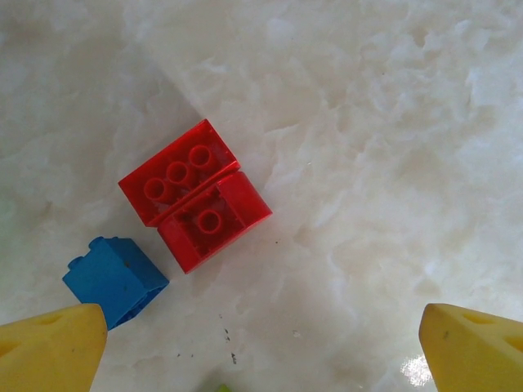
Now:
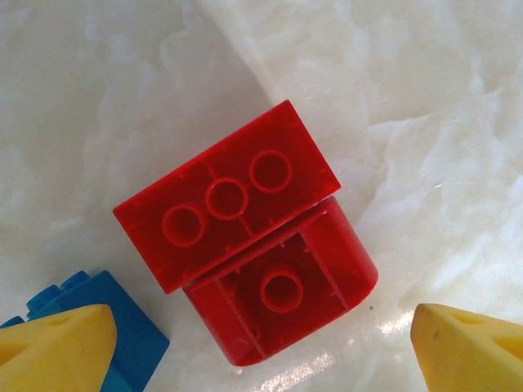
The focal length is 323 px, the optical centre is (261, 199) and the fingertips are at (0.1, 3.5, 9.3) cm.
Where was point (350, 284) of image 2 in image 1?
[247, 214]
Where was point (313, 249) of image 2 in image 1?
[224, 195]
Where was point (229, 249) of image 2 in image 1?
[179, 199]
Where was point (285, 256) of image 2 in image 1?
[210, 201]
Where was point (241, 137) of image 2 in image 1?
[183, 139]
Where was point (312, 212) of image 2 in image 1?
[223, 176]
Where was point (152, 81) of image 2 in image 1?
[142, 121]
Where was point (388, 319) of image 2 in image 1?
[288, 250]
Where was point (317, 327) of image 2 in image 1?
[231, 241]
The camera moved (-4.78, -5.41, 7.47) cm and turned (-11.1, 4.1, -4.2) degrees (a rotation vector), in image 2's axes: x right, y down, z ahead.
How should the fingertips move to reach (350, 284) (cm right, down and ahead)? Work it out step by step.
Match in image 1: (247, 214)
Lens distortion: small
Corrected for the turn = (247, 214) rotated by (11.1, -4.1, 4.2) degrees = (225, 149)
Disparity in y = 149 - 284 = -135 px
Pixels from centre = 149 - 199 = -50 px
Depth = (focal length * move down - pixels from centre * move ahead) / disparity = (323 * (-5.41) - (-50) * 7.47) / (-135) = (-1747.43 - (-373.5)) / (-135) = -1373.93 / (-135) = 10.2 cm
Right of the camera = (x - centre x) * depth / focal length = (350 - 261) * 10.2 / 323 = 2.8 cm
Down from the camera = (y - centre y) * depth / focal length = (284 - 199) * 10.2 / 323 = 2.7 cm
Offset = (right, down, depth) - fingertips = (2.8, 2.7, 10.2) - (0.1, 3.5, 9.3) = (2.7, -0.8, 0.9) cm
Is that point where the fingertips would close? maybe
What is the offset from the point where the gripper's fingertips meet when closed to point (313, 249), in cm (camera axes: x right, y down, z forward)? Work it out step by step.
Match in image 1: (224, 195)
Lens distortion: small
Corrected for the turn = (224, 195) rotated by (11.1, -4.1, 4.2) degrees = (202, 127)
Disparity in y = 127 - 249 = -122 px
Pixels from centre = 127 - 199 = -72 px
Depth = (focal length * move down - pixels from centre * move ahead) / disparity = (323 * (-5.41) - (-72) * 7.47) / (-122) = (-1747.43 - (-537.84)) / (-122) = -1209.59 / (-122) = 9.9 cm
Right of the camera = (x - centre x) * depth / focal length = (313 - 261) * 9.9 / 323 = 1.6 cm
Down from the camera = (y - centre y) * depth / focal length = (249 - 199) * 9.9 / 323 = 1.5 cm
Offset = (right, down, depth) - fingertips = (1.6, 1.5, 9.9) - (0.1, 3.5, 9.3) = (1.5, -2.0, 0.6) cm
Is that point where the fingertips would close? maybe
